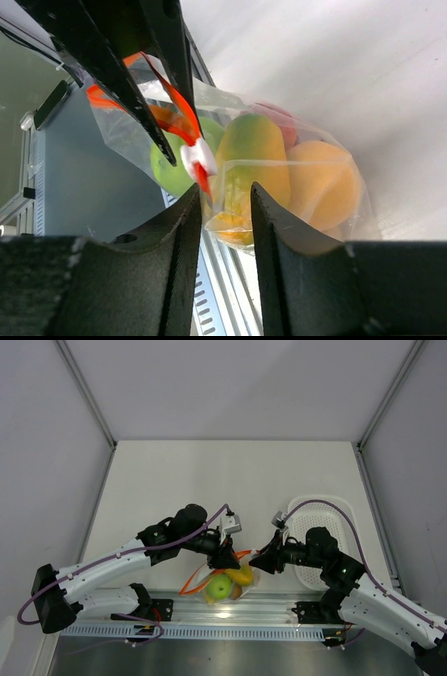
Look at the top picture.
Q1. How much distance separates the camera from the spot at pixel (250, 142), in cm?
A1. 22.6 centimeters

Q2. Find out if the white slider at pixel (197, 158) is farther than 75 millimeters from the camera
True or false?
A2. True

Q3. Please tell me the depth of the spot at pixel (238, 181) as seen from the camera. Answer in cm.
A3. 21.2 centimeters

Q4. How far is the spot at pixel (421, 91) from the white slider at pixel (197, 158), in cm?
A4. 27.0 centimeters

